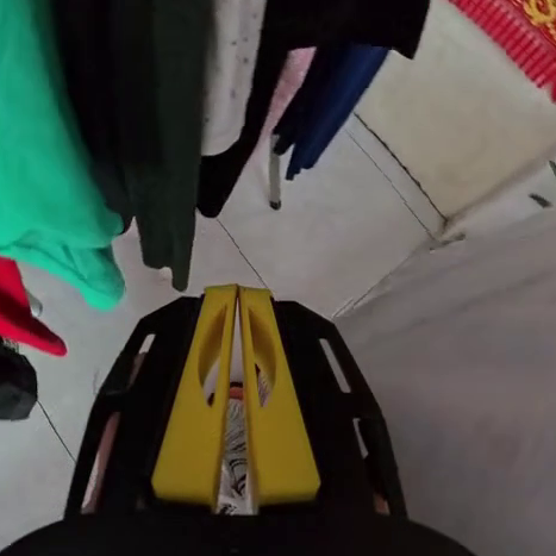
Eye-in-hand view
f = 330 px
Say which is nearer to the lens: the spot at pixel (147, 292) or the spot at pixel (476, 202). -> the spot at pixel (147, 292)
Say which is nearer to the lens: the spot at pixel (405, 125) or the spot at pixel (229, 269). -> the spot at pixel (229, 269)
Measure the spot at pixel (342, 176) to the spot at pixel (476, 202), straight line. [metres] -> 0.7 m
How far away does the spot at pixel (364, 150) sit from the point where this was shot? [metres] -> 1.6 m
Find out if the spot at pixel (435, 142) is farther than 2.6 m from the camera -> no
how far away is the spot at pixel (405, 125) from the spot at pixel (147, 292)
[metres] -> 1.4 m
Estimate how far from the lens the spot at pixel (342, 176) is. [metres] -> 1.5 m
